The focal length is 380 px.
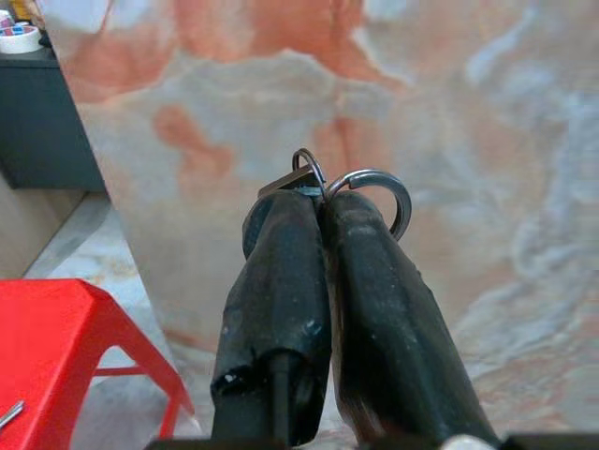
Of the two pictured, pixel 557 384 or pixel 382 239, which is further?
pixel 557 384

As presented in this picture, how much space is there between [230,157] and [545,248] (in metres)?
0.181

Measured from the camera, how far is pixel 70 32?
146mm

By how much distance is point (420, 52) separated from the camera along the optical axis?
149mm

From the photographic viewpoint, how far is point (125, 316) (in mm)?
571

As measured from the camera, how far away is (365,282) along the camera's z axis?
2.42 inches

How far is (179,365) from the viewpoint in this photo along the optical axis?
28.8cm

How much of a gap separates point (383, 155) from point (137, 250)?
5.72 inches

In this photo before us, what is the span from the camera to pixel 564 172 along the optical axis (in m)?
0.181

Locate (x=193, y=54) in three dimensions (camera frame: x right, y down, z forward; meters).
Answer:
(-0.041, -0.066, 0.150)

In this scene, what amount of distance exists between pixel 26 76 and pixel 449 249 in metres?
0.987

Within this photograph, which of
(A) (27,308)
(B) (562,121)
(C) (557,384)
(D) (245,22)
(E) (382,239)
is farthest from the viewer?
(A) (27,308)

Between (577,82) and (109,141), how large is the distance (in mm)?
206

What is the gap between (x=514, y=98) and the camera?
16.0cm

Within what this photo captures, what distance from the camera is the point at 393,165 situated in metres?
0.181

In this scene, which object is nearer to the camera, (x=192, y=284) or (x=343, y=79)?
(x=343, y=79)

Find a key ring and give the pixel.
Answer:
[379, 183]

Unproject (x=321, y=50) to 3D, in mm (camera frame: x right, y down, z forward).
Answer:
(10, -67, 148)
